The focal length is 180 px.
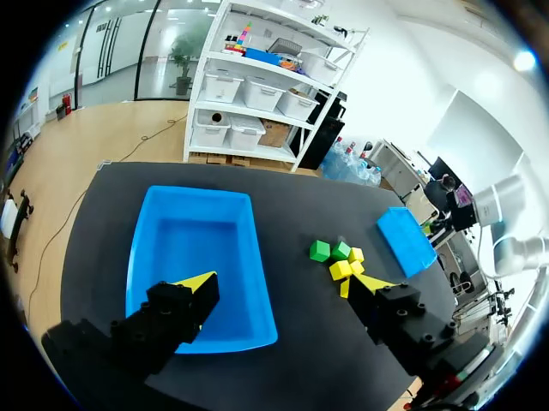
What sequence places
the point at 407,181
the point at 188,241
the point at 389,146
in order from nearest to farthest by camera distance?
the point at 188,241 < the point at 389,146 < the point at 407,181

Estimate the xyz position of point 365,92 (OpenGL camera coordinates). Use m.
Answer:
(1.097, 1.547, -1.843)

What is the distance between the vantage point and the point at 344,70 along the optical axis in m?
1.076

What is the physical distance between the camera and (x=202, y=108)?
42.71 inches

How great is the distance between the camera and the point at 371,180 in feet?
5.881

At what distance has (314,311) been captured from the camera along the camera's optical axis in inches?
10.79

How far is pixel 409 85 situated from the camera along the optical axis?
1.758 metres

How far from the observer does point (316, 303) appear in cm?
28.6

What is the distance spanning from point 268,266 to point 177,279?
155mm

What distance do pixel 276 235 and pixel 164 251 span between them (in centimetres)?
21.2

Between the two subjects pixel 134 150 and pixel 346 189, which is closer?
pixel 346 189

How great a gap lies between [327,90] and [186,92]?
2211mm

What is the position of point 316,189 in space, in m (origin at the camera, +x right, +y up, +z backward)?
(0.100, 0.058, -0.524)

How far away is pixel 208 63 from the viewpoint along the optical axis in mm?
1082

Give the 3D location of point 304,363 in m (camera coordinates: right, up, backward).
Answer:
(0.034, -0.239, -0.203)

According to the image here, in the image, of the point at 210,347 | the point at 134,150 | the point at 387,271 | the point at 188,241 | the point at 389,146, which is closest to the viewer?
the point at 210,347

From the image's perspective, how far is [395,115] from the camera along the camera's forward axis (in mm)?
2173

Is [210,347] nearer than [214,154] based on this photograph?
Yes

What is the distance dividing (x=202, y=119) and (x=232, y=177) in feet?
3.770

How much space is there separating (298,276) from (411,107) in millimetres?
3296

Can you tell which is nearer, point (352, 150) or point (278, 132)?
point (278, 132)

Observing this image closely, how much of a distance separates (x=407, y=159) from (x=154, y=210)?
9.212 ft

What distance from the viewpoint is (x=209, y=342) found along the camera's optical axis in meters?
0.180
